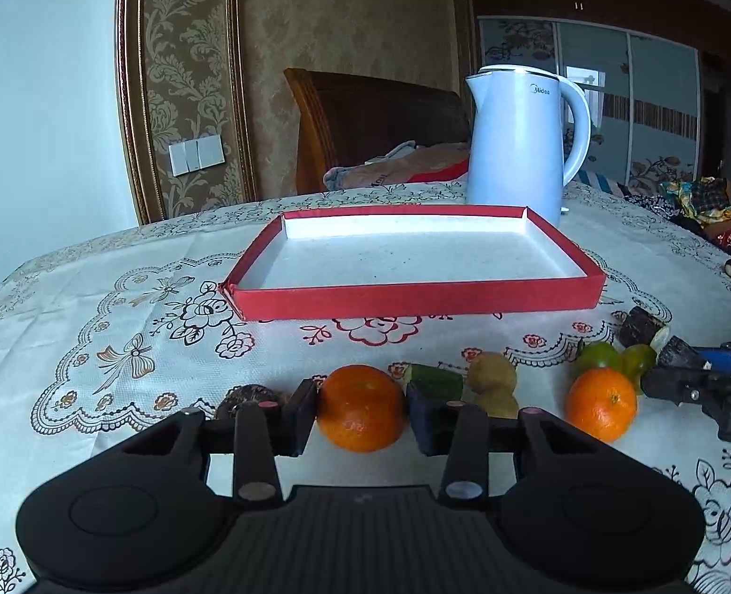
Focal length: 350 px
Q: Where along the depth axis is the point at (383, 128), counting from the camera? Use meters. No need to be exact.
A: 1.48 meters
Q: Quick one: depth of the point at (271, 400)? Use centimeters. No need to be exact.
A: 18 centimeters
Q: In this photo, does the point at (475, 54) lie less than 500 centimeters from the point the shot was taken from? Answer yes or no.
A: yes
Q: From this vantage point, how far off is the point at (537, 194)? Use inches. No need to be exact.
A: 17 inches
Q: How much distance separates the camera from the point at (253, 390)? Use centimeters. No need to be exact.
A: 18 centimeters
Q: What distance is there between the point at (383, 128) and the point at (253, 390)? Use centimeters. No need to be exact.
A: 155 centimeters
